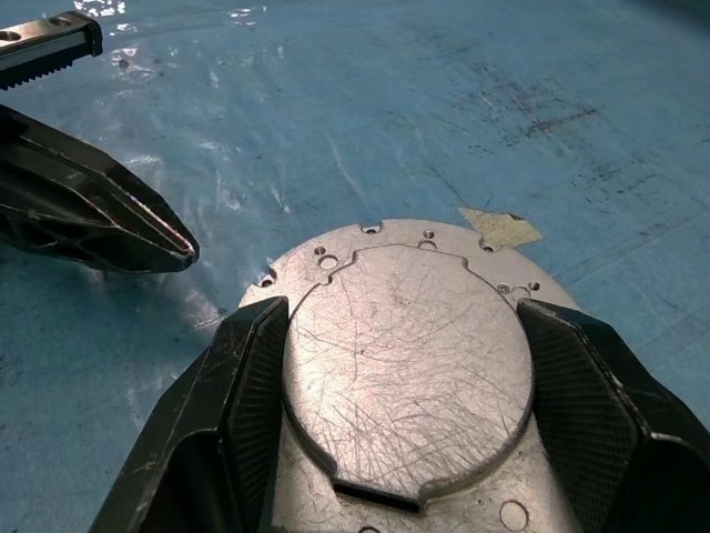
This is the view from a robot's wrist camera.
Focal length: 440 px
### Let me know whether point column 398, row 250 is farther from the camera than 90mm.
Yes

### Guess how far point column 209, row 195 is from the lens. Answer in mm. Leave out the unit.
183

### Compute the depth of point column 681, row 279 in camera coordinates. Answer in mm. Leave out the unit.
177

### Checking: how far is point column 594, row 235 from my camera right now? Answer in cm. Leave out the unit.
18.8

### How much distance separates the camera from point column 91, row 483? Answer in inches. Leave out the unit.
4.6

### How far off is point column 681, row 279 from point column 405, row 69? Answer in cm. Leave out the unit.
18.2

